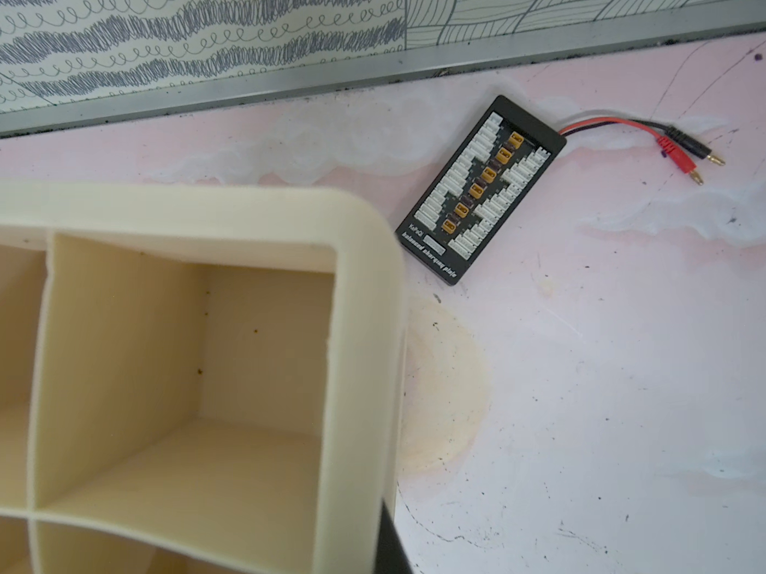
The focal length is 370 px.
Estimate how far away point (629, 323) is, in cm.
30.0
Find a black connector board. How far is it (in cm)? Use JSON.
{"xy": [507, 152], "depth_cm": 30.4}
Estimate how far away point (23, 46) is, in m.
0.340
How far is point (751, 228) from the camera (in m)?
0.287
